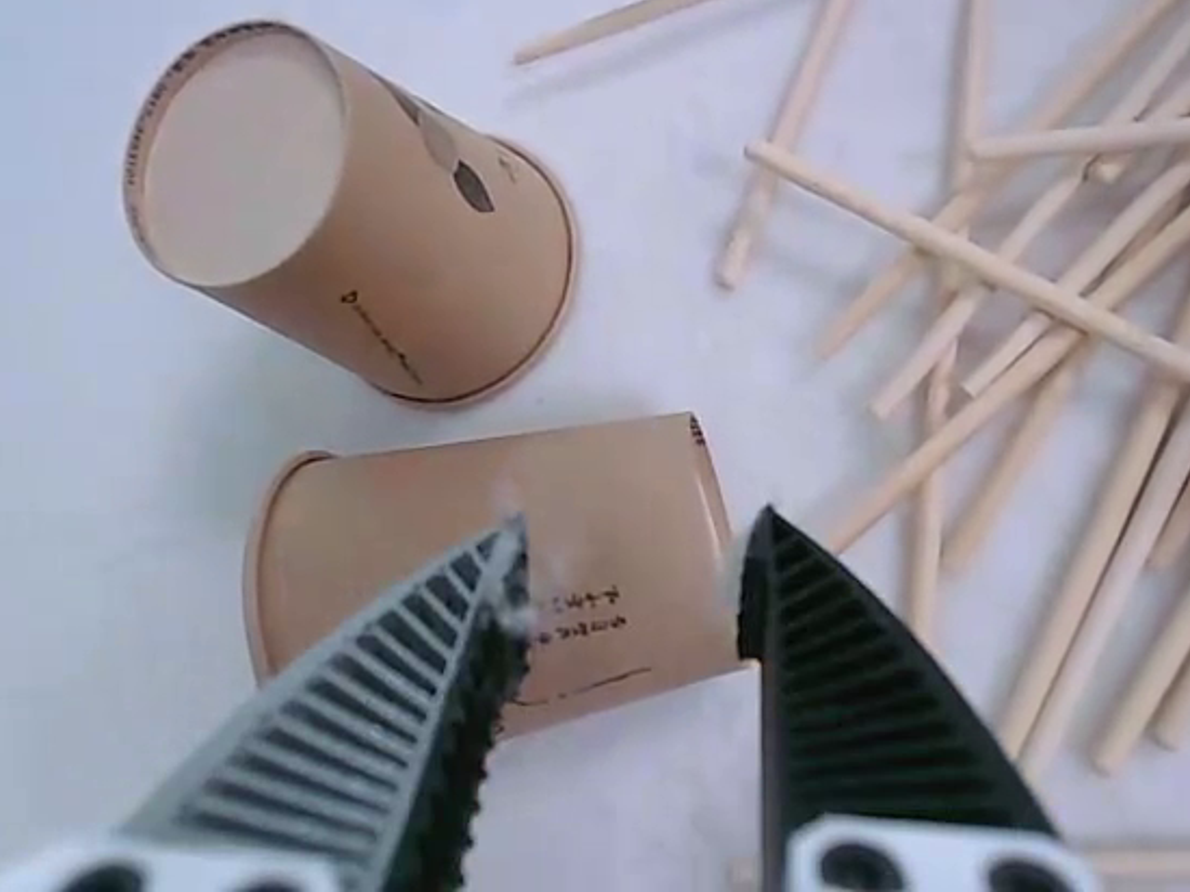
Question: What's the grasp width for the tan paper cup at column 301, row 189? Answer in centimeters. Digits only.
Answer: 5.1

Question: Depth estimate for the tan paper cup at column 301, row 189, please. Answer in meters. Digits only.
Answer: 0.161

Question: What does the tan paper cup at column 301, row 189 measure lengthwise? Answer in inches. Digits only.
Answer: 3.9

